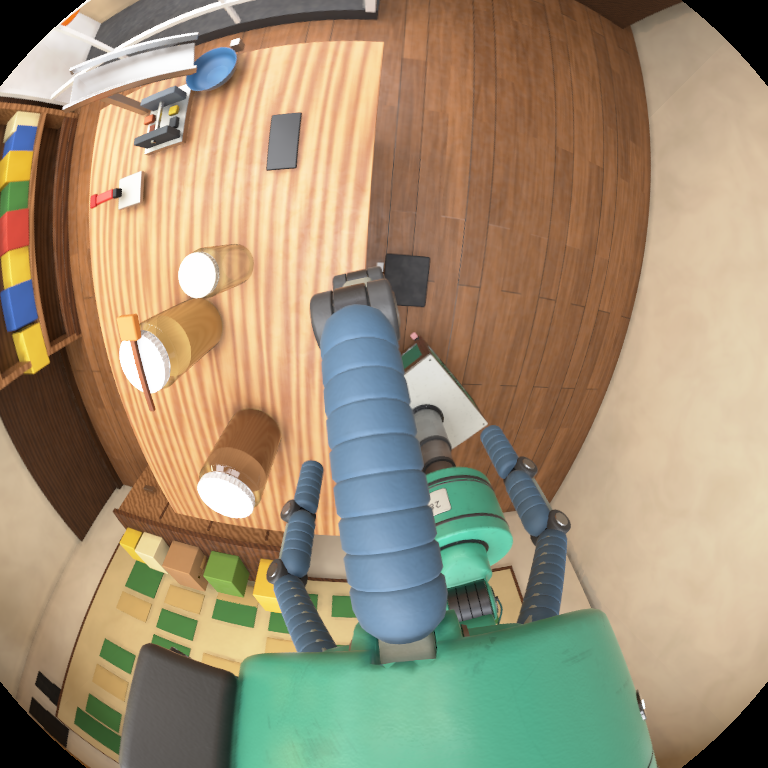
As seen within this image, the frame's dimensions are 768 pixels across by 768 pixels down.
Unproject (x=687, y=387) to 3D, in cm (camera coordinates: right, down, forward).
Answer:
(183.0, 2.1, 108.2)

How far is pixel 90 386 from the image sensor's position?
1.585 meters

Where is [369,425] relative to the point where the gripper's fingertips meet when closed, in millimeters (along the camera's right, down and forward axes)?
(-7, -8, -131)

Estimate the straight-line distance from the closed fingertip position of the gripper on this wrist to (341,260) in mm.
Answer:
594

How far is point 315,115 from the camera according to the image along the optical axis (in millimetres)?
480

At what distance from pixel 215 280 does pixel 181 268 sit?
86mm

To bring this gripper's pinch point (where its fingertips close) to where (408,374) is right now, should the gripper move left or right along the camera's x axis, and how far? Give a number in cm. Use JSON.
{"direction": "right", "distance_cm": 10.8}

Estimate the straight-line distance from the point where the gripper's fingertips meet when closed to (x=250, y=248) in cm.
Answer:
67.1

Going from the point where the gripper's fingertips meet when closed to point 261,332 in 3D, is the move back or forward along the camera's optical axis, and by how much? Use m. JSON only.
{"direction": "forward", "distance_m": 0.563}

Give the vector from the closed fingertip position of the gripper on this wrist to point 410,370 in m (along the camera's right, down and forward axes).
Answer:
(0.117, -0.076, 1.160)

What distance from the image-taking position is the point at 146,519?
1.350 meters

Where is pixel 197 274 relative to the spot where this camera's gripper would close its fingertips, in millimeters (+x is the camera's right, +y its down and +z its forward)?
(-373, -231, 293)

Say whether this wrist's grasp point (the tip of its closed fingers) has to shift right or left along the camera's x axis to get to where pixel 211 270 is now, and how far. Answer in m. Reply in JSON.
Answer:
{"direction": "left", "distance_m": 0.338}

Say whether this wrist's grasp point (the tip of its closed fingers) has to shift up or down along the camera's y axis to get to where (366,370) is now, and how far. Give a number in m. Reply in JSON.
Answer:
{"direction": "up", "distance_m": 0.017}

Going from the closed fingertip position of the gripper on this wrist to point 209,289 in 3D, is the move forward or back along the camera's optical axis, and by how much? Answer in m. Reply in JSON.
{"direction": "forward", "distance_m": 0.311}

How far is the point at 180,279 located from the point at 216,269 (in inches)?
3.45

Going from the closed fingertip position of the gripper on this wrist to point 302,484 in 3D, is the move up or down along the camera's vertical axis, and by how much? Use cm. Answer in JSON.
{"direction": "down", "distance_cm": 4.8}

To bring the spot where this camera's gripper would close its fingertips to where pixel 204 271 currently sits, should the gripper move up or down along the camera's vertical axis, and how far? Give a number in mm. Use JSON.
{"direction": "up", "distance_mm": 234}

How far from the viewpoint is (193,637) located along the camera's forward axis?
1118 mm

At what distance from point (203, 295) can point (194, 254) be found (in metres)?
0.087
